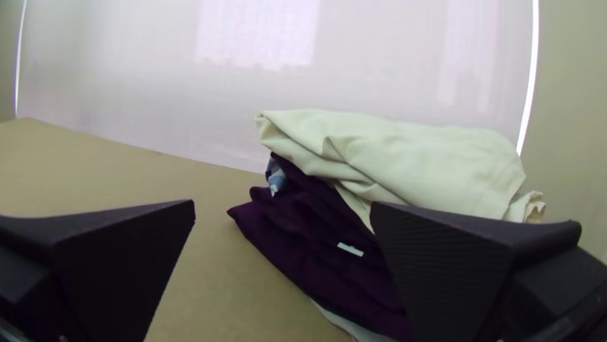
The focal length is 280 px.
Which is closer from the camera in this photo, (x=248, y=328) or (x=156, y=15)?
(x=248, y=328)

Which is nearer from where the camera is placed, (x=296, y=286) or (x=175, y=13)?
(x=296, y=286)

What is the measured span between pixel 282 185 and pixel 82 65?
2.713 ft

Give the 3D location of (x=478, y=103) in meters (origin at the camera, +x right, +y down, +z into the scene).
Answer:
(0.452, -0.158, 0.612)

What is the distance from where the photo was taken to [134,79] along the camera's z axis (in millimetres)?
659

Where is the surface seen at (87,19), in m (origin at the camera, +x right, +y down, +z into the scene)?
(-0.689, -0.463, 0.607)

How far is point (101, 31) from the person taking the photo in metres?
0.62

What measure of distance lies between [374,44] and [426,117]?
214 mm

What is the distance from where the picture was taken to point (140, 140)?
0.71 meters

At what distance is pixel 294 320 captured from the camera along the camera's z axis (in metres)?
0.23

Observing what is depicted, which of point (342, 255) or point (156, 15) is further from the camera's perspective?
point (156, 15)

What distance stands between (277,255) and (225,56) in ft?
1.70

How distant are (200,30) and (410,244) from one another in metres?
0.71

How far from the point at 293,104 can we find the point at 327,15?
227 mm

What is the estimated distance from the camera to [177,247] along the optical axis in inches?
3.54

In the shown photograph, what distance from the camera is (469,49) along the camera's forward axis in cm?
57.1

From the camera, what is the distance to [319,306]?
0.25 metres

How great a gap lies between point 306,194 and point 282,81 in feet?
1.41

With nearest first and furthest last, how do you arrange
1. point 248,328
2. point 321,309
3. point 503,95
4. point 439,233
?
point 439,233 → point 248,328 → point 321,309 → point 503,95

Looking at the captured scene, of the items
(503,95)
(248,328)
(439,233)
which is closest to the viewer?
(439,233)

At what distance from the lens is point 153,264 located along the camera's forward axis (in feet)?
0.24

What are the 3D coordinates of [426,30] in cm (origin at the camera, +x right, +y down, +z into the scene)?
(30.1, -32.5, 56.9)

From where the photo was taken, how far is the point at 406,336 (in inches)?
6.57
